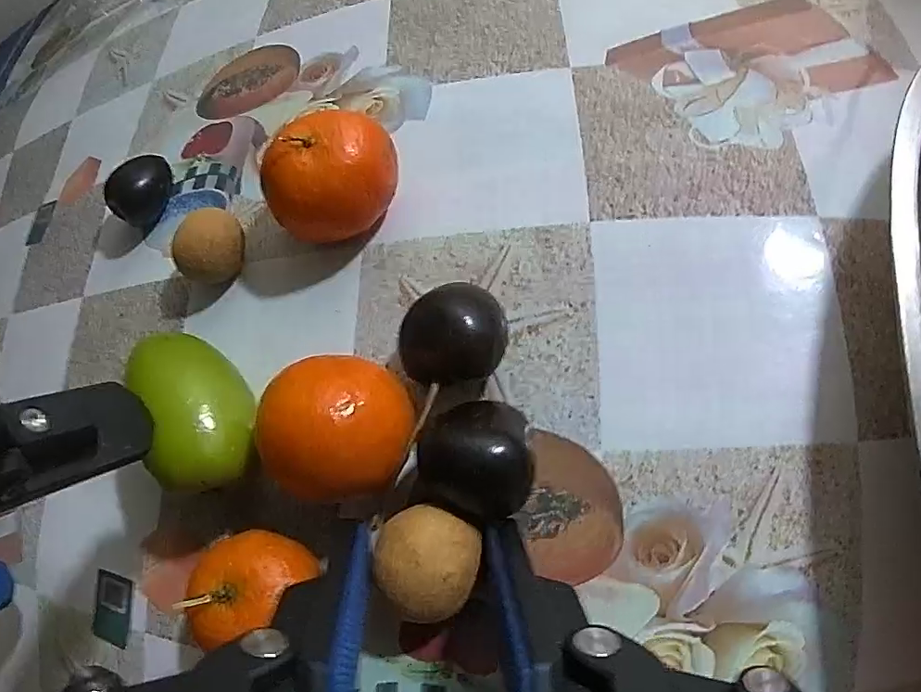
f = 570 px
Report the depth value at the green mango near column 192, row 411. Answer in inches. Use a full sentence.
Looking through the camera, the green mango near column 192, row 411 is about 5.2 inches away.
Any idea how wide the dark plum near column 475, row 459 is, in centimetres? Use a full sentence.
The dark plum near column 475, row 459 measures 2.5 centimetres across.
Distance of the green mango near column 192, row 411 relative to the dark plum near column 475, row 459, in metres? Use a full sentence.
The green mango near column 192, row 411 lies at a distance from the dark plum near column 475, row 459 of about 0.070 metres.
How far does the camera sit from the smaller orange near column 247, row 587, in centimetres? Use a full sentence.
The distance between the lens and the smaller orange near column 247, row 587 is 11.8 centimetres.
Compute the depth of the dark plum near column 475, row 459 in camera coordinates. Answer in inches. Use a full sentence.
Relative to the camera, the dark plum near column 475, row 459 sits at a depth of 4.6 inches.
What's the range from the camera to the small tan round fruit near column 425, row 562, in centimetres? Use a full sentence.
The range from the camera to the small tan round fruit near column 425, row 562 is 11.2 centimetres.
